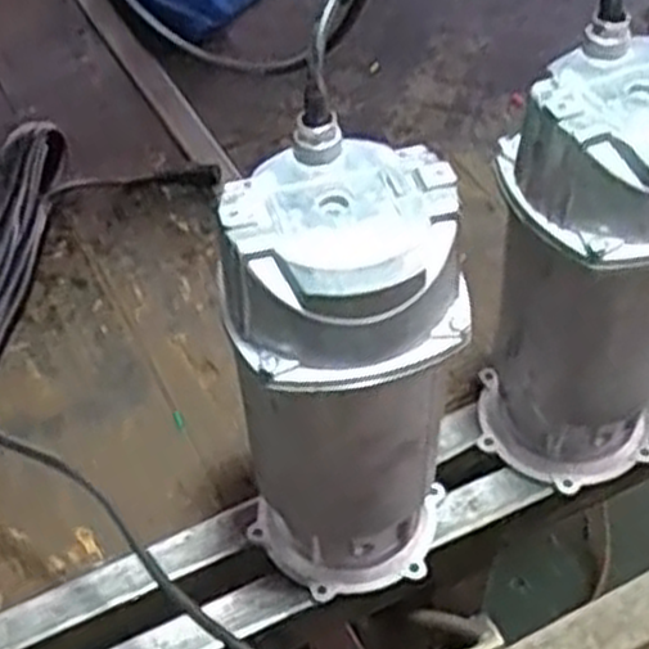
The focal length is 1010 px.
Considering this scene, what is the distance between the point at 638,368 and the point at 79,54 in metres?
0.777

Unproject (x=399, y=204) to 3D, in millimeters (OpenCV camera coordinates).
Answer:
(37, -60, 519)

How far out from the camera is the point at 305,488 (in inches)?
24.41

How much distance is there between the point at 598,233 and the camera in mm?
578

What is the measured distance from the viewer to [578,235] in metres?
0.582

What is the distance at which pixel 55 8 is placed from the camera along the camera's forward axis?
1238mm

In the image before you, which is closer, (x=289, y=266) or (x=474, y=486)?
(x=289, y=266)

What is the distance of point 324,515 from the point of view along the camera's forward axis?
634mm

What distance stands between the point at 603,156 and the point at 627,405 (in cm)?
21.9

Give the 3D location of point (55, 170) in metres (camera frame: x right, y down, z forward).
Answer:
(-0.252, -0.144, 0.957)

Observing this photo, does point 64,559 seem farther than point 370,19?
No

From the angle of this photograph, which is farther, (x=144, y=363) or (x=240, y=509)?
(x=144, y=363)

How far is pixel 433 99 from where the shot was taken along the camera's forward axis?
1.090 metres

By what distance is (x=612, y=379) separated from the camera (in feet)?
2.200

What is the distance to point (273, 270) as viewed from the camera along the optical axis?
49.9 cm

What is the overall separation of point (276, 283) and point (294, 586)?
0.283 meters

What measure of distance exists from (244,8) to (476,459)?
0.683m

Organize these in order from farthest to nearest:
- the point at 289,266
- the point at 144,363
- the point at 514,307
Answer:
the point at 144,363 > the point at 514,307 > the point at 289,266

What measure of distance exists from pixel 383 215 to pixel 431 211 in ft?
0.078

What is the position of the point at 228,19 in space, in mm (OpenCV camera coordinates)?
(-115, -359, 1233)

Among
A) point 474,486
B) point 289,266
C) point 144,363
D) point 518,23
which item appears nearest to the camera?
point 289,266

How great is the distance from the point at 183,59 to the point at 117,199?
28.6 cm

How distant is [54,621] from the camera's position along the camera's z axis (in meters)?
0.685
